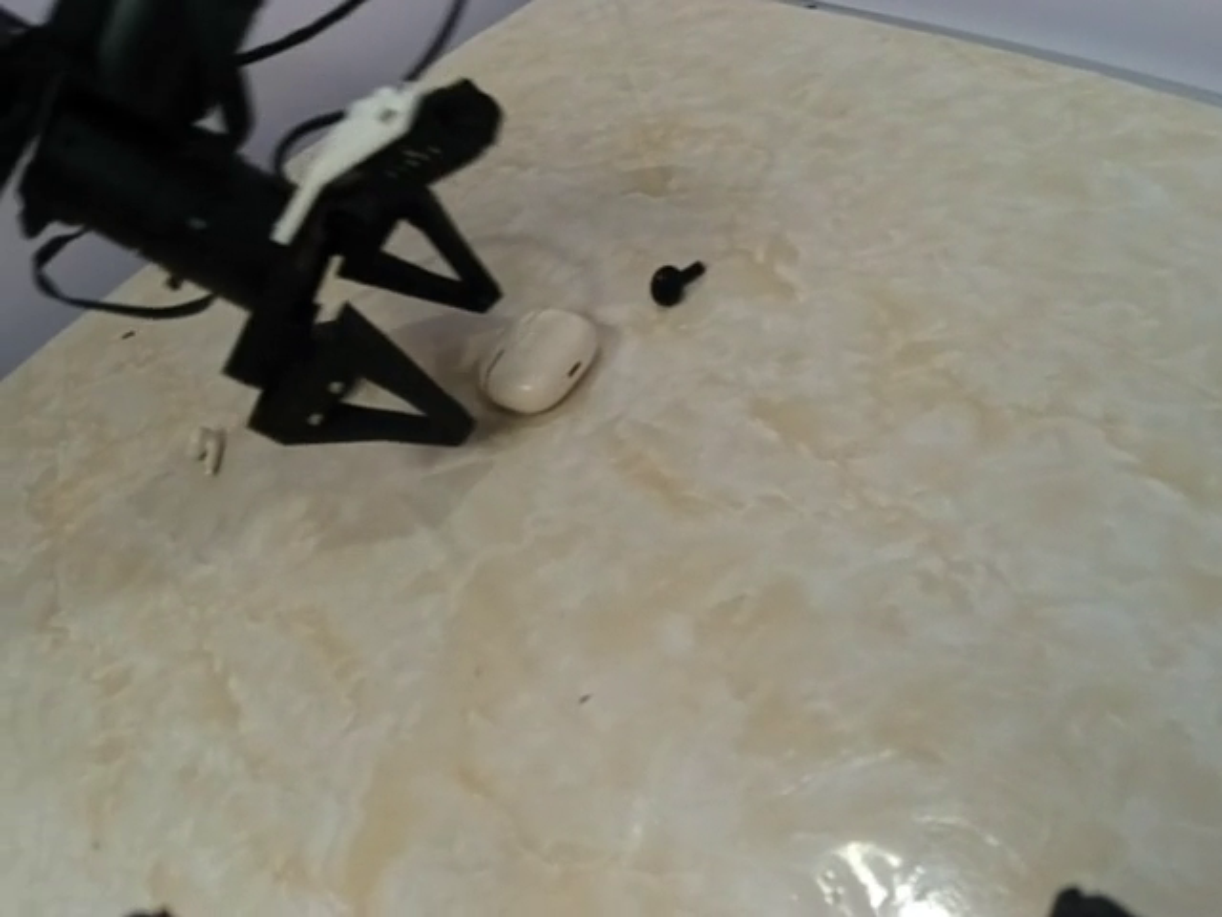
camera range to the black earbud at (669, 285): 43.8 centimetres
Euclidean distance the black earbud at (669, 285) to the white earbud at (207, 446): 26.0 centimetres
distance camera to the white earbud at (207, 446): 50.1 centimetres
